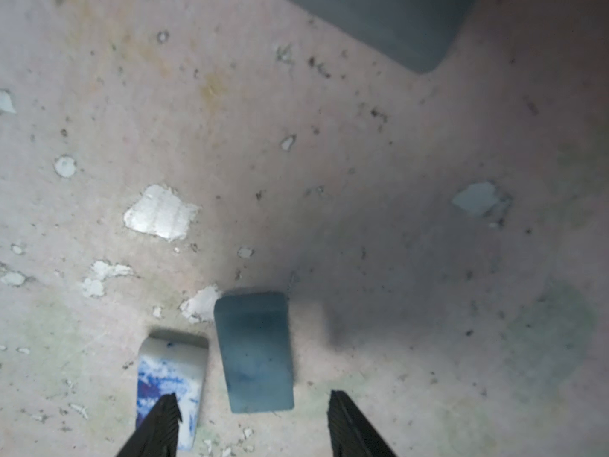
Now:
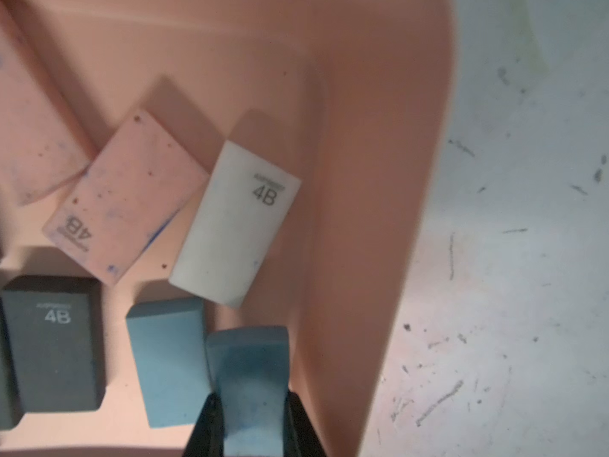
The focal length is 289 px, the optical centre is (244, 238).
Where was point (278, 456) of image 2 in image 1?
moved
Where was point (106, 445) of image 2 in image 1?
out of view
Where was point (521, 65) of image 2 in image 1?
out of view
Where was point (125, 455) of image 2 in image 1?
out of view
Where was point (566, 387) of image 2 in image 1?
out of view
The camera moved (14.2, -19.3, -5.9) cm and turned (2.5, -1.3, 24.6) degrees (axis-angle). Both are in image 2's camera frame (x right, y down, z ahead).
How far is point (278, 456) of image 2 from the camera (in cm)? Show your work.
Match in image 1: it moved, so can't triangulate
Depth ≈ 9.6 cm
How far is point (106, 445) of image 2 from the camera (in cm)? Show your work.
Match in image 1: out of view, so can't triangulate
Depth ≈ 12.3 cm
